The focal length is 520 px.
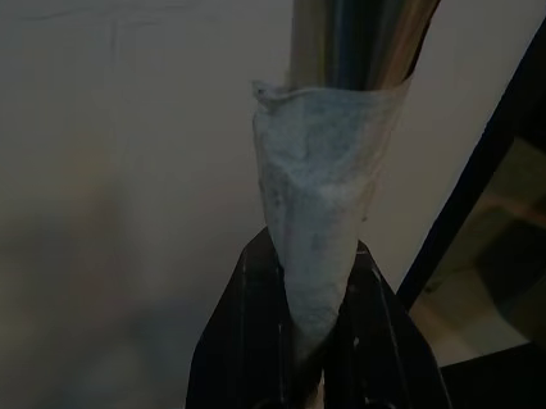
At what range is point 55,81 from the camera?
0.241m

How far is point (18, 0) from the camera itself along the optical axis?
0.209 m

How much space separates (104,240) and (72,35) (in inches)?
6.06

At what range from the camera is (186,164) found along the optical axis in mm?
313

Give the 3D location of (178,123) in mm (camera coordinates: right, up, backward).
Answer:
(-52, 45, -286)

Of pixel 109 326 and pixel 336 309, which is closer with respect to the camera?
pixel 336 309

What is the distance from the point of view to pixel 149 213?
0.336 m

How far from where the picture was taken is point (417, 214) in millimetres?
450

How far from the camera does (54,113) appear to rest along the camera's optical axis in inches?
10.05

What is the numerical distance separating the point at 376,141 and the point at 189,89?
220mm

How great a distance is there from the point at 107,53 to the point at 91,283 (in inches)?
7.71

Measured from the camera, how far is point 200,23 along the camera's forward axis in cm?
24.2

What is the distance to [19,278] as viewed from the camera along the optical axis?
345 millimetres

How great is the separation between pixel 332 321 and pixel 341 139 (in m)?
0.027

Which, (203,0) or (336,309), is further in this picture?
(203,0)

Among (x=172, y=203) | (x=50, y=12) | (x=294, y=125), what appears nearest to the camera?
(x=294, y=125)

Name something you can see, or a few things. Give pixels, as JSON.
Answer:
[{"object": "broom handle", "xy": [372, 5]}]

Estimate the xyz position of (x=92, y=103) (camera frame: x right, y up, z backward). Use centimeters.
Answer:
(-9.0, 5.1, -25.8)
